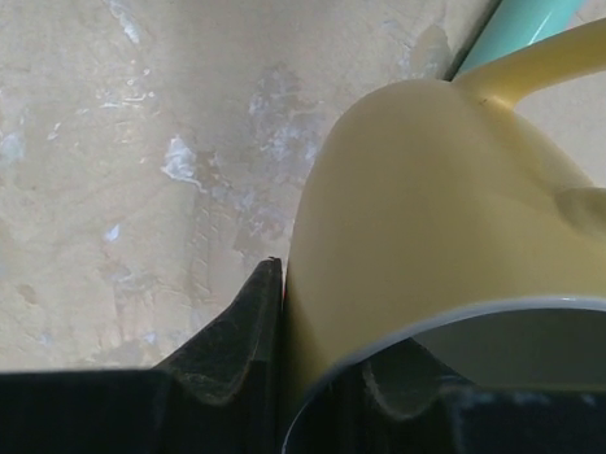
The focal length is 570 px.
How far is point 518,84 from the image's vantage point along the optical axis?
0.127 m

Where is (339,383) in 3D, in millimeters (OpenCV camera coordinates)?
(5, 20, 73)

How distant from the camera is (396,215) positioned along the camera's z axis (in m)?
0.099

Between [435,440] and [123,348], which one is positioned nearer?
[435,440]

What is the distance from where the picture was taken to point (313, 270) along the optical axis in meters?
0.106

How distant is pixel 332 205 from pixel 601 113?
0.319 m

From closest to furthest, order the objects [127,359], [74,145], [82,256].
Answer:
[74,145] < [82,256] < [127,359]

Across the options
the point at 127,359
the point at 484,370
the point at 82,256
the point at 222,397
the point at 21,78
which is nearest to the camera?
the point at 222,397

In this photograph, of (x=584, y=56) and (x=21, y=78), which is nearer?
(x=584, y=56)

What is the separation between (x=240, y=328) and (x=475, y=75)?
0.283 ft

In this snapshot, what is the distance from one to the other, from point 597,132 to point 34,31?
341 millimetres

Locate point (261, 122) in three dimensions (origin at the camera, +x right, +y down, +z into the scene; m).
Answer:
(-0.019, -0.049, 0.266)

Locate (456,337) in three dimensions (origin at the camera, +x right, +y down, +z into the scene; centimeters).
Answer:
(3.8, 2.7, 14.0)

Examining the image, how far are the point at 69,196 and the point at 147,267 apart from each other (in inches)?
2.27

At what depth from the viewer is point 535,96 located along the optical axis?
0.328 metres

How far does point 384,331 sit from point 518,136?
0.187 ft

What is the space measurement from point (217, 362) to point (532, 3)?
9.59 inches

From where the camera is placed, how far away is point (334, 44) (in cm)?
25.6

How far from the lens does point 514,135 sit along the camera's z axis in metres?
0.115

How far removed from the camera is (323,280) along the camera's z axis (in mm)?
101

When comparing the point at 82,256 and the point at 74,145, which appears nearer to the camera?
the point at 74,145

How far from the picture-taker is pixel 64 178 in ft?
0.798

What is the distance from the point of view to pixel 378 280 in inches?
3.57
